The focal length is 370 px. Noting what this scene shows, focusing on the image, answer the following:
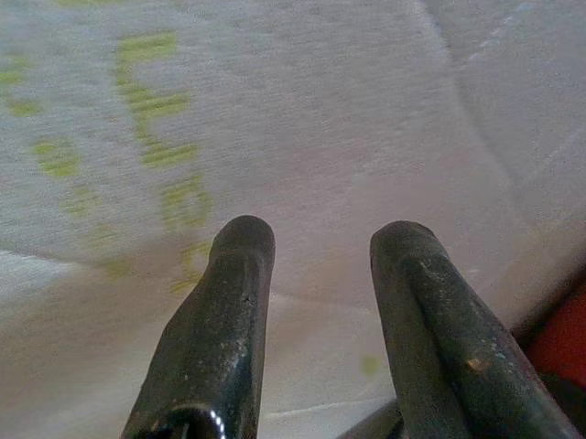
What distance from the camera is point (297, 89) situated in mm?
101

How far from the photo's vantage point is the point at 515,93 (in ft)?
0.475

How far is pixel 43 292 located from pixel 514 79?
0.174 meters

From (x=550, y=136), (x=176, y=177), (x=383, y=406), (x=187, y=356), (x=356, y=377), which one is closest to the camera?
(x=187, y=356)

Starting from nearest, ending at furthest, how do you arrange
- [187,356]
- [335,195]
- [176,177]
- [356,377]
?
[187,356], [176,177], [335,195], [356,377]

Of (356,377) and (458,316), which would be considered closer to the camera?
(458,316)

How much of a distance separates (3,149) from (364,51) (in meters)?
0.090

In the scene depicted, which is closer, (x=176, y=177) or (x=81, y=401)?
(x=176, y=177)

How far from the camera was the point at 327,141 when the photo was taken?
117 millimetres

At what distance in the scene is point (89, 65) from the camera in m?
0.076

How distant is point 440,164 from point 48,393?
0.174m

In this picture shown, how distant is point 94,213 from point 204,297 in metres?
0.051

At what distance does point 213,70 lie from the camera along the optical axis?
0.290 ft

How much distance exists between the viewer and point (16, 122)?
0.076 metres

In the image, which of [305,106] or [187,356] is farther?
[305,106]

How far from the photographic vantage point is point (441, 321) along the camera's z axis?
0.061 meters

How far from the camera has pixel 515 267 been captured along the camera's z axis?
10.92 inches

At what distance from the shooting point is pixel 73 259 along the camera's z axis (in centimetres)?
10.3

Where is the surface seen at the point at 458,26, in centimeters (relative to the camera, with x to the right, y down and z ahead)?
(4.9, -5.8, 11.2)

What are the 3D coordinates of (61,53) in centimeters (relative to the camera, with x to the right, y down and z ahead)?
(-4.6, -3.2, 7.2)

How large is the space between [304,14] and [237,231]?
0.055m

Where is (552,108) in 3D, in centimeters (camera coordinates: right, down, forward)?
(11.4, -4.9, 16.4)
